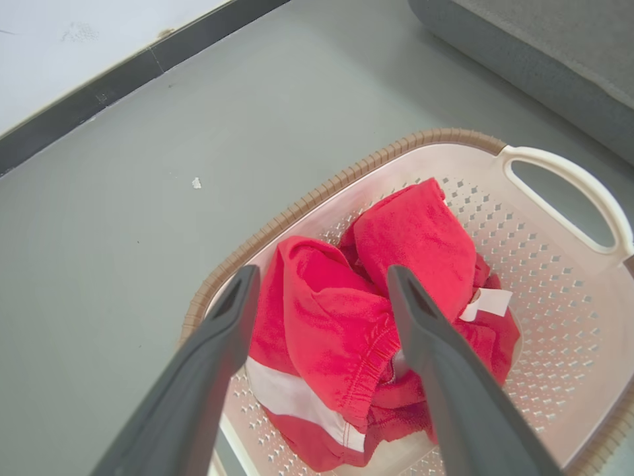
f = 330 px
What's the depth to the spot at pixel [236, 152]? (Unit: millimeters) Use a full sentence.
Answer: The spot at pixel [236, 152] appears at a camera distance of 472 mm.
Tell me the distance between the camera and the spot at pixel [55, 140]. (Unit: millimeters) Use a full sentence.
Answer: The camera is separated from the spot at pixel [55, 140] by 507 mm.
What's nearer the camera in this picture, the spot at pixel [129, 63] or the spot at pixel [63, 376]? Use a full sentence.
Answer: The nearer to the camera, of the spot at pixel [129, 63] and the spot at pixel [63, 376], is the spot at pixel [63, 376].
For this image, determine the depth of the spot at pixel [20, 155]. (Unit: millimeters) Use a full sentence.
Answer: The z-distance from the camera to the spot at pixel [20, 155] is 490 mm.
